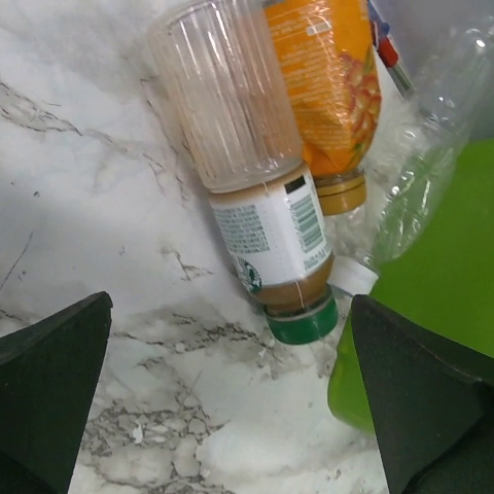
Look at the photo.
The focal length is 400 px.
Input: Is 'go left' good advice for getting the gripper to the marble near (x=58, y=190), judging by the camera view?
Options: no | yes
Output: yes
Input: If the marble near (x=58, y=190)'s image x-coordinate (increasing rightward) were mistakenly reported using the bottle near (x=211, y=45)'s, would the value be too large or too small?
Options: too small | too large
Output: too large
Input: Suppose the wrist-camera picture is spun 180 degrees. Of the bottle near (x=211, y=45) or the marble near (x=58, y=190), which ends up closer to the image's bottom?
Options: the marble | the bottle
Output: the bottle
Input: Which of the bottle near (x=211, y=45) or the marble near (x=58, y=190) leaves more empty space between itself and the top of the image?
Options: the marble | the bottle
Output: the marble
